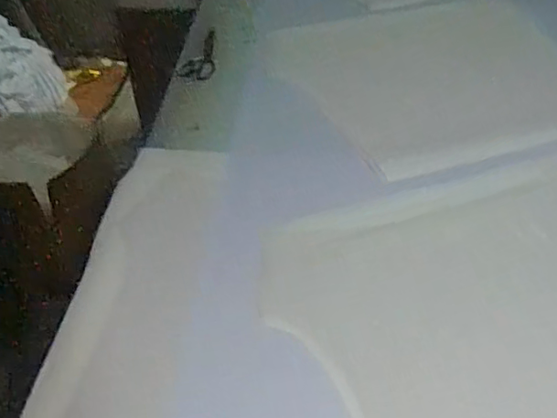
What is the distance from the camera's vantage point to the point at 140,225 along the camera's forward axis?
0.960 m

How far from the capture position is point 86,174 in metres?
1.501

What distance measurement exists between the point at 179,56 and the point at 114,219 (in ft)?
1.420

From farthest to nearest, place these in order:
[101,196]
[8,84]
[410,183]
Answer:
[8,84] → [101,196] → [410,183]

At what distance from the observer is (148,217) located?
978 mm

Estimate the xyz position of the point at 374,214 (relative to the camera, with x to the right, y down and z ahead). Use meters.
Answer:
(0.147, 0.008, 0.854)

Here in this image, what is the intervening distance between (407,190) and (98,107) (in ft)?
6.182

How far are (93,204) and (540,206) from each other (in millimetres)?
1082

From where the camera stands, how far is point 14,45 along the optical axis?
2.335 metres

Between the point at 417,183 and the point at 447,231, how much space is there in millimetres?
114

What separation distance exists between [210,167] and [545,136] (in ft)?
2.021

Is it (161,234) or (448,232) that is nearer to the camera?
(448,232)

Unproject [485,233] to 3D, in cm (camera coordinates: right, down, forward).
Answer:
(31.0, 3.7, 83.4)

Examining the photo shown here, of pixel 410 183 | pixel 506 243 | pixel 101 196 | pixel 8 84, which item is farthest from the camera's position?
pixel 8 84

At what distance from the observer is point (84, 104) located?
8.189ft

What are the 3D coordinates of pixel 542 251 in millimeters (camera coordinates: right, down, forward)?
(388, 62, 815)

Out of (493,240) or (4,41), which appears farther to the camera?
(4,41)

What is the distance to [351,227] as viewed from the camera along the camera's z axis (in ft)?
2.737

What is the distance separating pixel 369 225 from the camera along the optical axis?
2.757 feet

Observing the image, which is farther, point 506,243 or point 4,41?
point 4,41

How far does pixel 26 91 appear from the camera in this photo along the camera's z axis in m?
2.322

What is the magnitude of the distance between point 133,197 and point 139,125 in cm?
134.7

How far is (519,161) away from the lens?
37.48 inches
